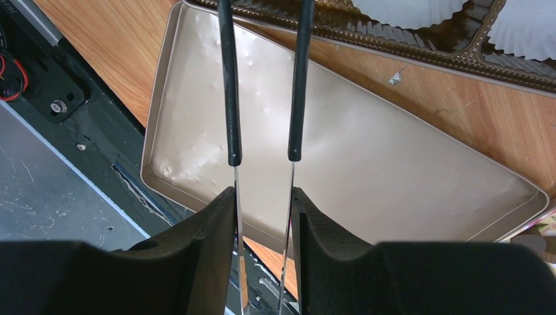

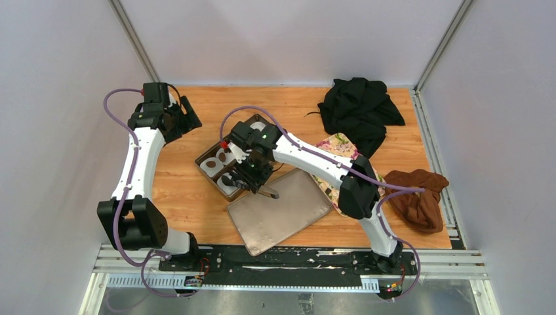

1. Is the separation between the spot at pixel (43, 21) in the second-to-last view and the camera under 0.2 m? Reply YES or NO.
NO
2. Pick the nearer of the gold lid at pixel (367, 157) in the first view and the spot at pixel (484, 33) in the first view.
the spot at pixel (484, 33) in the first view
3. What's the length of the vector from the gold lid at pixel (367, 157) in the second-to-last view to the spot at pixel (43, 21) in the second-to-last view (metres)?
approximately 0.304 m
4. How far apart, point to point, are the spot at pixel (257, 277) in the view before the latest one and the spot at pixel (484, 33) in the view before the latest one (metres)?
approximately 0.359 m
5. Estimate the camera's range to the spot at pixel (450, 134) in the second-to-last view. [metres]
approximately 0.217 m
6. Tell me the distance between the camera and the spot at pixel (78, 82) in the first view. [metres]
approximately 0.262 m
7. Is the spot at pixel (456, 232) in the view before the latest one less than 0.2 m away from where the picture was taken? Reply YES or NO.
NO
